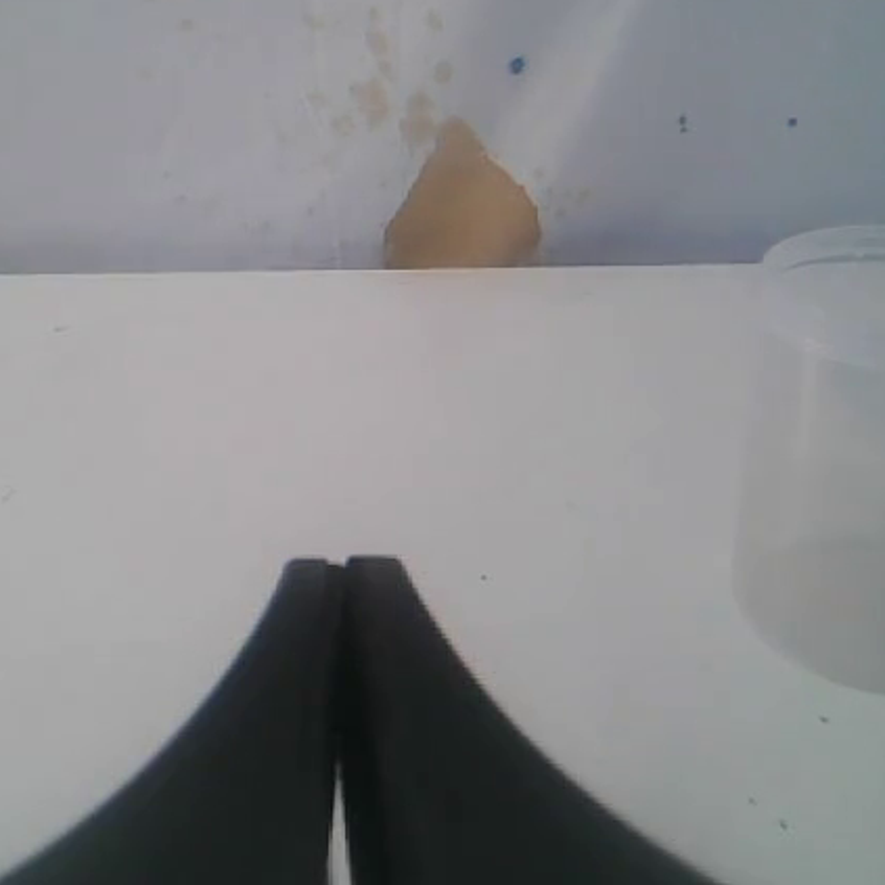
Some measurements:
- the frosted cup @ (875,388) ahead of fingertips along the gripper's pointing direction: 192 millimetres
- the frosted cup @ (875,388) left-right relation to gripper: right
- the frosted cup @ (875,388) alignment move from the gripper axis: 166 millimetres right, 53 millimetres down
